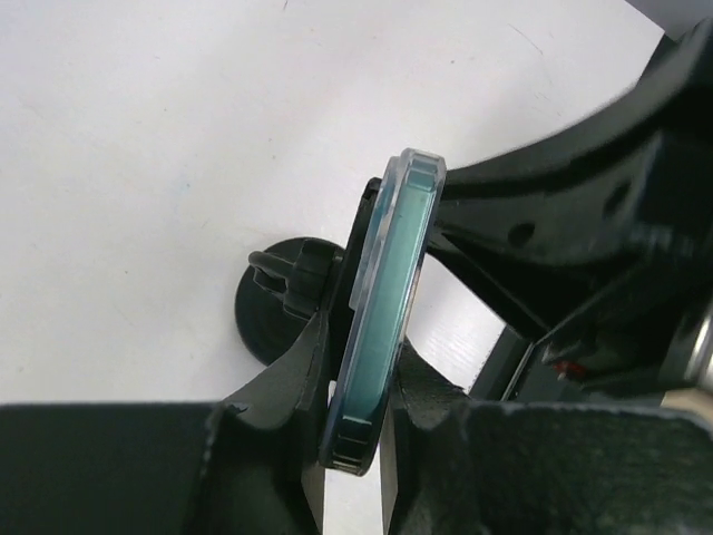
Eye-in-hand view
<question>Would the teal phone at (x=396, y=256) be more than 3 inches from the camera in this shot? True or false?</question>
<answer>true</answer>
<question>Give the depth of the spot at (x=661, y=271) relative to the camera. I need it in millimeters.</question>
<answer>94 millimeters</answer>
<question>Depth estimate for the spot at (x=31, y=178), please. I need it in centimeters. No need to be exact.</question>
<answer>33 centimeters</answer>
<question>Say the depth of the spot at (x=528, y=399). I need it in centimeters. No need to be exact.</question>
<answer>37 centimeters</answer>
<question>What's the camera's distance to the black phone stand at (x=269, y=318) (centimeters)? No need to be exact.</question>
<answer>33 centimeters</answer>
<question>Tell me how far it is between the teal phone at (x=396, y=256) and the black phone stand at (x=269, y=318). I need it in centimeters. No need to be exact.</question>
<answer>24 centimeters</answer>
